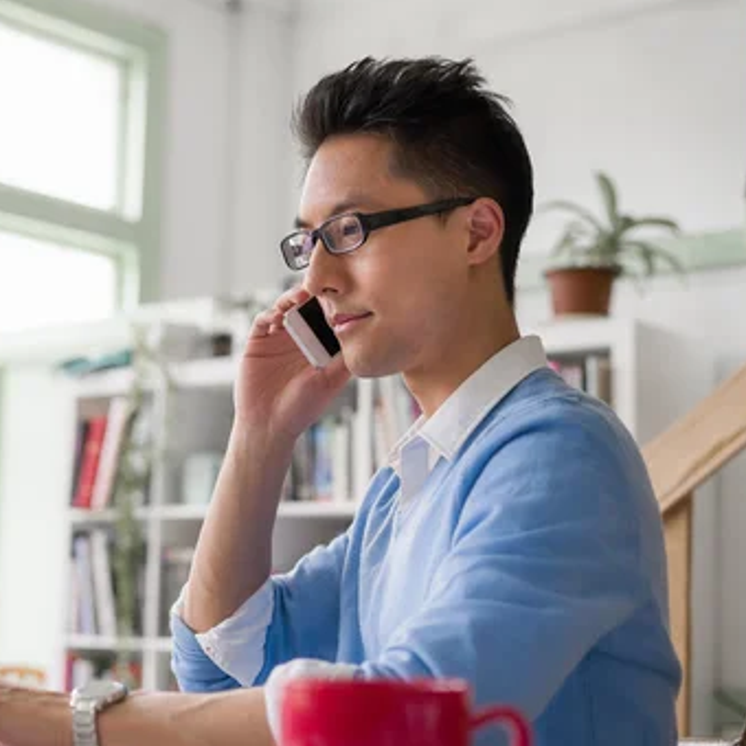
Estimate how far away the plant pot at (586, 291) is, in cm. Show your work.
Endpoints: (545, 276), (618, 276)
Physical size: about 21.5 cm
Size in pixels = 618 - 545 = 73 px
Focal length: about 1600 px
Distance = focal length * physical size / size in pixels = 1600 * 21.5 / 73 = 471.2 cm
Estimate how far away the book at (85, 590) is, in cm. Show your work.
Endpoints: (78, 534), (86, 634)
Physical size: about 35.7 cm
Size in pixels = sqrt((86 - 78)^2 + (634 - 534)^2) = 100 px
Distance = focal length * physical size / size in pixels = 1600 * 35.7 / 100 = 571.2 cm
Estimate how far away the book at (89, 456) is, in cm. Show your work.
Endpoints: (98, 415), (78, 508)
Physical size: about 33.8 cm
Size in pixels = sqrt((98 - 78)^2 + (508 - 415)^2) = 95 px
Distance = focal length * physical size / size in pixels = 1600 * 33.8 / 95 = 569.3 cm
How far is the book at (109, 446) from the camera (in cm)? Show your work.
Endpoints: (123, 396), (95, 510)
Physical size: about 40.9 cm
Size in pixels = sqrt((123 - 95)^2 + (510 - 396)^2) = 117 px
Distance = focal length * physical size / size in pixels = 1600 * 40.9 / 117 = 559.3 cm
